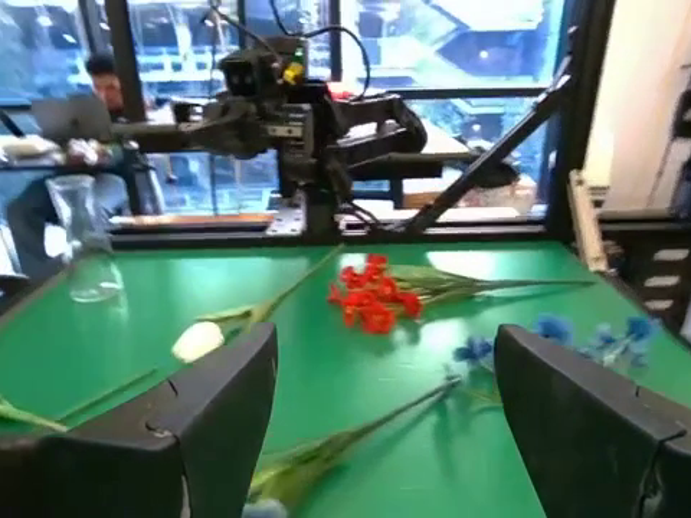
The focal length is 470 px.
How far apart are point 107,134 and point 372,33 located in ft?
6.401

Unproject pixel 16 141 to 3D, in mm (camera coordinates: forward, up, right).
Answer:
(1981, 501, -1407)

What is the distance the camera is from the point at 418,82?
10.874ft

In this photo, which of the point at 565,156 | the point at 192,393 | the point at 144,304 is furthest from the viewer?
the point at 565,156

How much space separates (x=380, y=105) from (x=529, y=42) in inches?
117.82

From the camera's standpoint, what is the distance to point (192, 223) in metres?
0.766

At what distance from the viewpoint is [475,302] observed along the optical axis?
1.759 feet

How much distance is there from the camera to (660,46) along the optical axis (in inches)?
110.21

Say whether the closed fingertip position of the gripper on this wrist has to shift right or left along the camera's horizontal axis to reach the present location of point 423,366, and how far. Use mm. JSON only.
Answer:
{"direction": "right", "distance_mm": 62}

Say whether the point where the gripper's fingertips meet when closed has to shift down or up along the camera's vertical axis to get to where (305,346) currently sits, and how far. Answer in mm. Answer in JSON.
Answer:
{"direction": "down", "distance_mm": 66}

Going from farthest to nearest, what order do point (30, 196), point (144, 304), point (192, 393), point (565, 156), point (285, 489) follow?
point (30, 196) → point (565, 156) → point (144, 304) → point (285, 489) → point (192, 393)

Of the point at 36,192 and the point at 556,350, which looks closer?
the point at 556,350

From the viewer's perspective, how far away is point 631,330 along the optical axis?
1.406 feet

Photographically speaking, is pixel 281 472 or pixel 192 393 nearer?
pixel 192 393

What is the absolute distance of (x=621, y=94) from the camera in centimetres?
290.3

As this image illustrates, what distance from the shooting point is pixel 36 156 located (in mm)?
1896

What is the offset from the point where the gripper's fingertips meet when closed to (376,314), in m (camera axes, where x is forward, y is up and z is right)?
(0.376, -0.038, 0.022)

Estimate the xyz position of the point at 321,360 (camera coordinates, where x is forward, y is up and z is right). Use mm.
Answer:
(442, -96, -23)

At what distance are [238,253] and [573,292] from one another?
45.1 centimetres

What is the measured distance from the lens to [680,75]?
9.389 feet

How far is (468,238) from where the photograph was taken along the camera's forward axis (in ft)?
2.321

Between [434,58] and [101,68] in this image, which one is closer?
[101,68]

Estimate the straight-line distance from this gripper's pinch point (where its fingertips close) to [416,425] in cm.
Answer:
27.8

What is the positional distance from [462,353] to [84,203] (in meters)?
0.449

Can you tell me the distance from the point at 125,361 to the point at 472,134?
11.011ft

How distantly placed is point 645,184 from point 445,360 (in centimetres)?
333.8

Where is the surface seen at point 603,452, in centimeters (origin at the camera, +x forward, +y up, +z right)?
(6.8, -2.8, 3.8)
